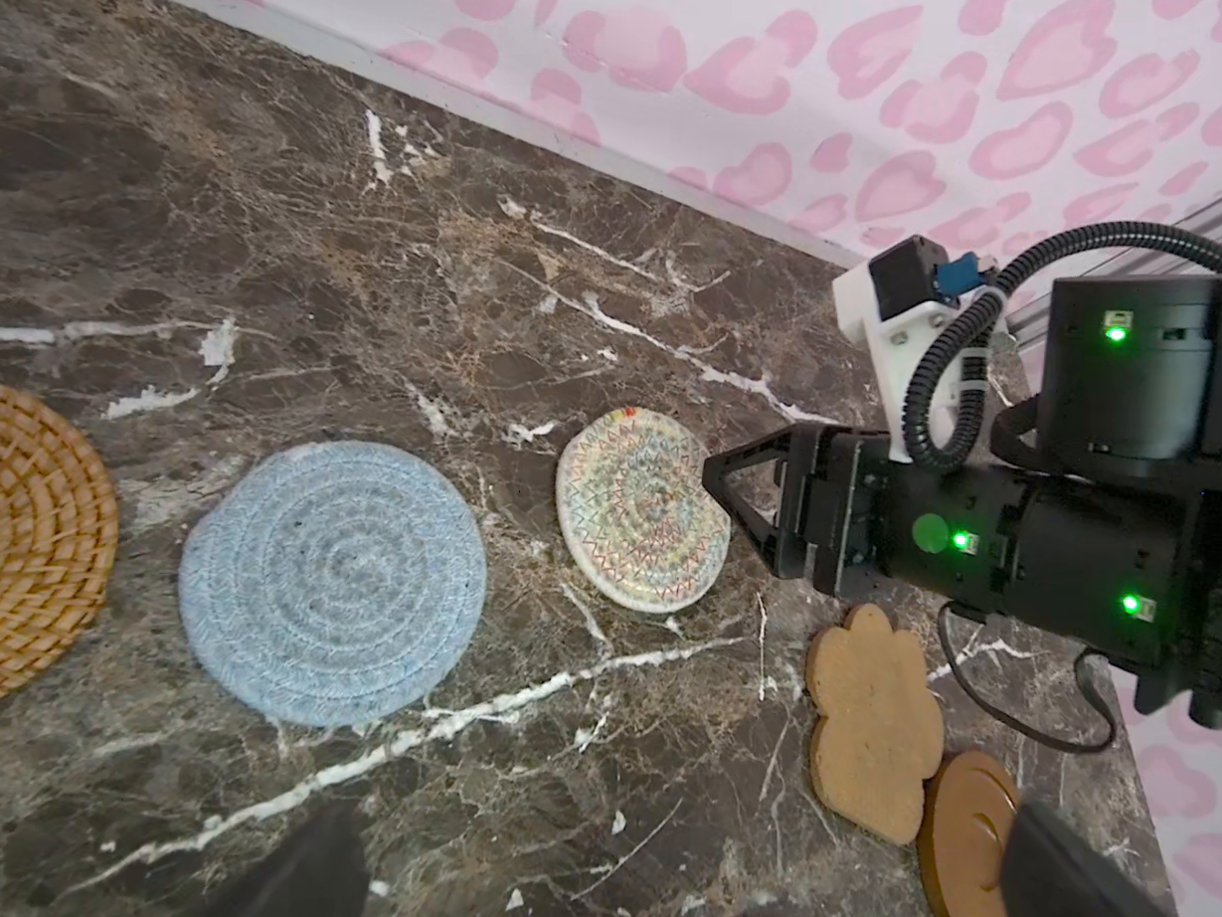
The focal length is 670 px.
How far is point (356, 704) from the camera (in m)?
0.25
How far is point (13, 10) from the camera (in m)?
0.26
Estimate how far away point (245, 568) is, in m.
0.24
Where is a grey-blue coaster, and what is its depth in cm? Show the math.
Position in the image: (334, 562)
Edge pixels: (236, 487), (437, 682)
Size in pixels = √((437 - 236)² + (682 - 487)²) = 280 px
Actual size ≈ 10.3 cm
Depth = focal length × actual size / size in pixels = 670 × 10.3 / 280 = 24.6 cm
